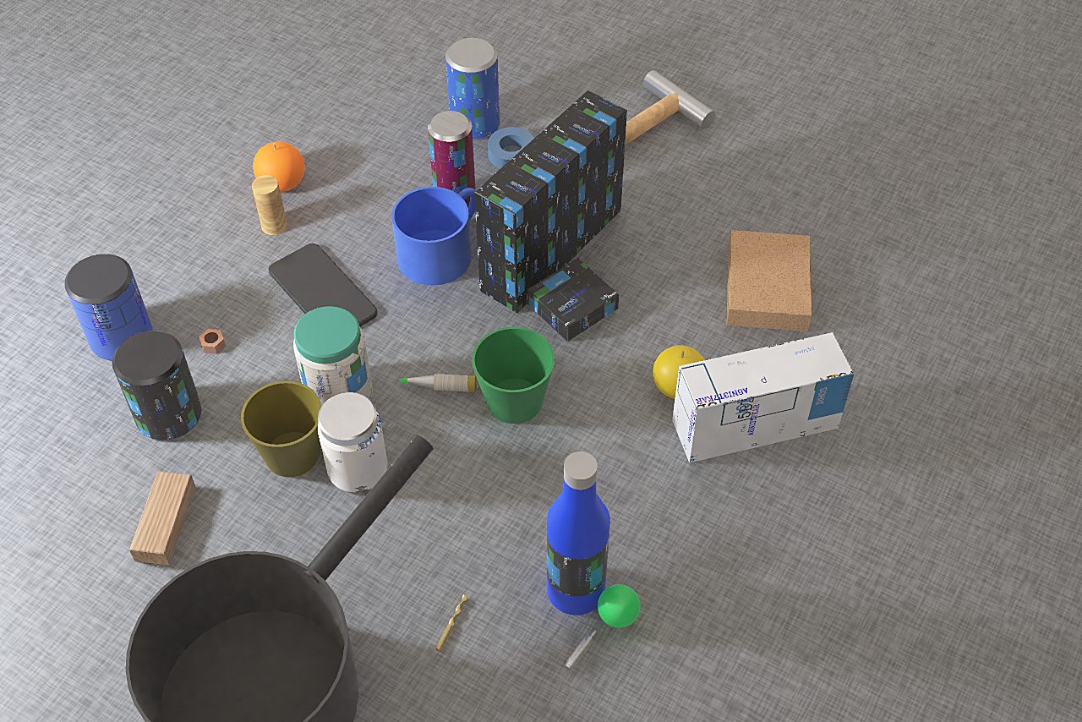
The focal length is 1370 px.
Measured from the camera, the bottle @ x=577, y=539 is 1.27 meters away.
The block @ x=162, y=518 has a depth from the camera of 1.43 meters.
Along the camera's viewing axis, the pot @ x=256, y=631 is 1.37 meters out.
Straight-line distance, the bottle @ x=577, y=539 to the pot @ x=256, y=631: 0.35 meters.
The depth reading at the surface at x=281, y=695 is 1.33 meters.
